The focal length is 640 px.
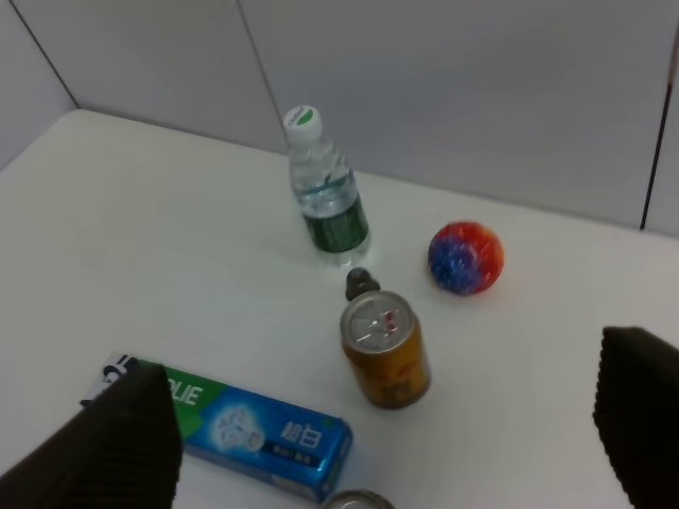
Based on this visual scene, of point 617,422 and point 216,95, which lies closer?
point 617,422

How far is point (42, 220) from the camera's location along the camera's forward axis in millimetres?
791

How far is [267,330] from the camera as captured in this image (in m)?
0.609

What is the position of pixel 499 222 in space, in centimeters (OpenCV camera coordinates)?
(16.0, -3.6, 63.3)

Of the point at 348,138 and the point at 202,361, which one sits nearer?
the point at 202,361

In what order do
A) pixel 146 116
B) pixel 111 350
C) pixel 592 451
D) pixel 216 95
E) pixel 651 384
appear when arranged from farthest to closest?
1. pixel 146 116
2. pixel 216 95
3. pixel 111 350
4. pixel 592 451
5. pixel 651 384

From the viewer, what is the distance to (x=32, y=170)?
0.864 meters

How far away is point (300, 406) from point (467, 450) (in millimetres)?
144

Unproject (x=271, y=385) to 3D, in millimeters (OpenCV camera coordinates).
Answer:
(-59, 113, 569)

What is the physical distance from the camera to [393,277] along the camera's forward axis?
2.025ft

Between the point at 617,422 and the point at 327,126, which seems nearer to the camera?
the point at 617,422

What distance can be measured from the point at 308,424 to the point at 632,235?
1.124ft

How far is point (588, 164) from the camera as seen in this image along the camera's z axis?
21.94 inches

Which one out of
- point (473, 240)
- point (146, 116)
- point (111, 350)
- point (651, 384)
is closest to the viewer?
point (651, 384)

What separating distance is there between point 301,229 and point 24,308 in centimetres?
31.3

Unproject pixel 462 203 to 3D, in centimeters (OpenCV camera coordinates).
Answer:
(12.8, -5.7, 66.0)

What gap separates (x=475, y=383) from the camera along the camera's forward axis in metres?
0.527

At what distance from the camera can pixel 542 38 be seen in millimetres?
479

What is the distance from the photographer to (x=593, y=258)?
0.583 m

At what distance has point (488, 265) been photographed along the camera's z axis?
548 millimetres

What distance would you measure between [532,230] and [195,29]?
39.3 centimetres

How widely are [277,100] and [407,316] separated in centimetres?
32.2

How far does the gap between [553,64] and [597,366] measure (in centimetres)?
24.0
